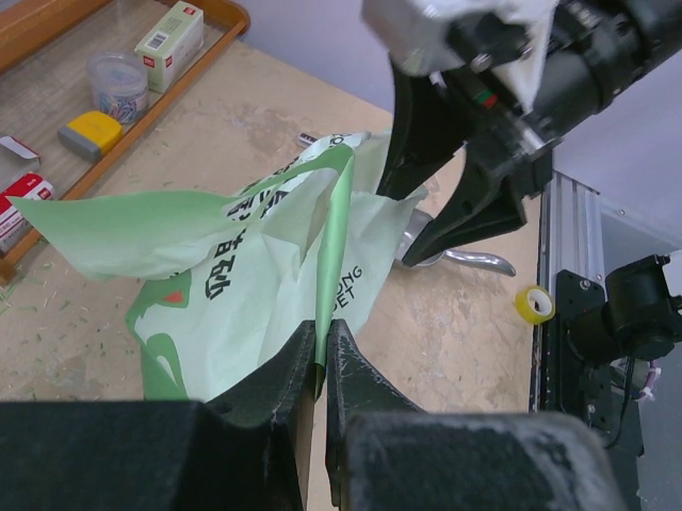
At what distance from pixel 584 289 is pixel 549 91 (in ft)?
1.49

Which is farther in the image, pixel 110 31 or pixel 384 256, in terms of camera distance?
pixel 110 31

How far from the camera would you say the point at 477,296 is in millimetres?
515

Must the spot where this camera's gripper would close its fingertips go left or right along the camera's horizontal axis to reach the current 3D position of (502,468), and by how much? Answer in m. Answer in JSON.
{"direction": "right", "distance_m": 0.020}

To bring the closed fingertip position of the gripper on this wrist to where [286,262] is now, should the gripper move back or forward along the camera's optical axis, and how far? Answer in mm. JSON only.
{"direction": "forward", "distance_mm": 43}

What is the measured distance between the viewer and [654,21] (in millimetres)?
179

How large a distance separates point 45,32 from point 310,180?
513mm

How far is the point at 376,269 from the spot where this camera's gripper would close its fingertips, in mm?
101

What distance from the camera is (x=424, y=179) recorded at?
0.919ft

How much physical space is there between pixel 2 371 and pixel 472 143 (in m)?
0.39

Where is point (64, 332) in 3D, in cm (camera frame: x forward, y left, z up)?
(35.8, 24.7, -6.4)

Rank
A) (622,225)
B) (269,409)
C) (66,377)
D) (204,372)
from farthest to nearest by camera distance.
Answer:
(622,225) → (66,377) → (204,372) → (269,409)

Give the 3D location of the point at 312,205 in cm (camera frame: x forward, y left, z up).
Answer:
(19.8, 1.6, 2.5)

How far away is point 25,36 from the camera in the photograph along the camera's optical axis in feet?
1.56

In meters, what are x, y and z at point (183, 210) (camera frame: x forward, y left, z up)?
(0.213, 0.084, 0.025)

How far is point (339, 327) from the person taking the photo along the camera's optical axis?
134 mm

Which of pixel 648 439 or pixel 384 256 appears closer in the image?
pixel 384 256

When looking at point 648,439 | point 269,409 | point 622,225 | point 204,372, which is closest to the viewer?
point 269,409

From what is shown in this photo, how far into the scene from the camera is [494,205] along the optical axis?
9.31 inches

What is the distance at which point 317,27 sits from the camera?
596mm

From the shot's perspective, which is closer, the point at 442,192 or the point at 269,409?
the point at 269,409

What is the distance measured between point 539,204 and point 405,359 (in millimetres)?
362

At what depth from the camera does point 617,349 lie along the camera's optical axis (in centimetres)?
45.1

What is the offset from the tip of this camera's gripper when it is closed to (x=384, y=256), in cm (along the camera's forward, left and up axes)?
(10.3, -3.1, 2.7)

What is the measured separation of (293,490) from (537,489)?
0.06 metres

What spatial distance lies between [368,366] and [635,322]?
0.42 meters

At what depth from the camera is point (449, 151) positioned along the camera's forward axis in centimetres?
26.7
